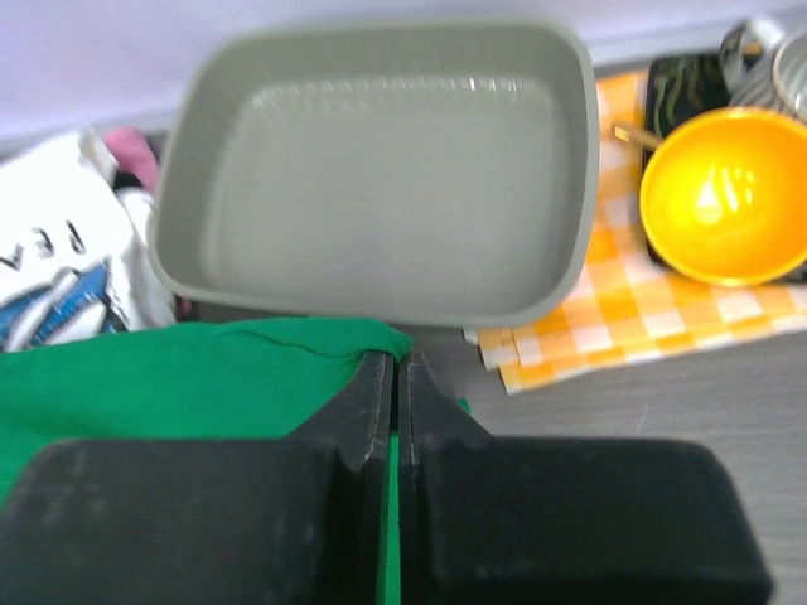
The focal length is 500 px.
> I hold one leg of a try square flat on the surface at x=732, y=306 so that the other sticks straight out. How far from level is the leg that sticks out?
84°
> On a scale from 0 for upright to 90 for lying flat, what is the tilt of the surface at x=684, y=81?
84°
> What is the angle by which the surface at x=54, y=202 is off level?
27°
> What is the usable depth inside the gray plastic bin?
0.061 m
